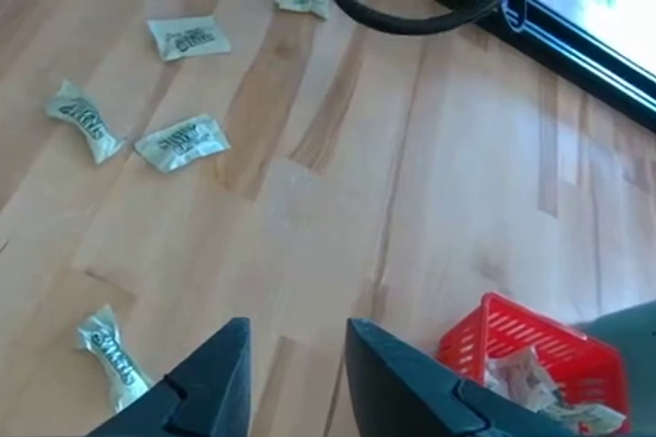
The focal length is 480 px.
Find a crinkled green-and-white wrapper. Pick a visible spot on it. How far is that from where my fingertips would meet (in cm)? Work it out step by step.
Where the fingertips would meet: pixel (310, 344), depth ≈ 10.9 cm
Crinkled green-and-white wrapper: pixel (68, 108), depth ≈ 29.8 cm
Ahead = object depth − fingertip depth = 29.8 − 10.9 = 18.9 cm
Right of the fingertips ≈ -13.3 cm
Down from the fingertips ≈ -11.5 cm
Distance = √(ahead² + right² + down²) = √(18.9² + (-13.3)² + (-11.5)²) = 25.8 cm
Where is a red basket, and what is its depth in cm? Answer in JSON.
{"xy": [499, 328], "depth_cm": 31.3}
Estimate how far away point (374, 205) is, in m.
0.362
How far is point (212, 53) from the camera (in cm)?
36.2
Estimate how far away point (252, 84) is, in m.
0.364
